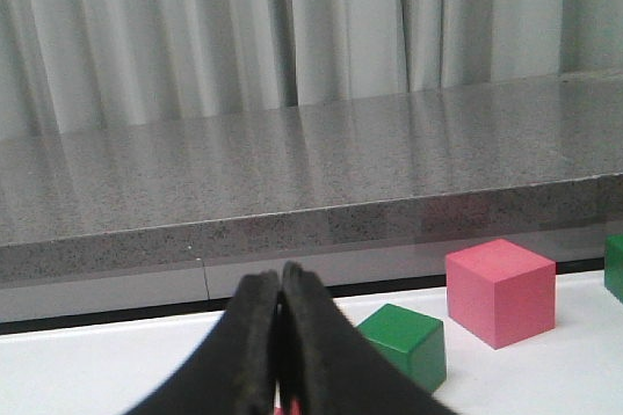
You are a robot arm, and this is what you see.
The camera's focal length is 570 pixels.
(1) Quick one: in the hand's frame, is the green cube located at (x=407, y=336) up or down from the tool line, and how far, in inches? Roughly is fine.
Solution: down by 7 inches
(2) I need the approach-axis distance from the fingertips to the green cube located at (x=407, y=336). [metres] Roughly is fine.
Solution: 0.24 metres
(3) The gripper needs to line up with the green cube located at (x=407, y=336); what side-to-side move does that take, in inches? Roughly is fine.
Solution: right by 4 inches
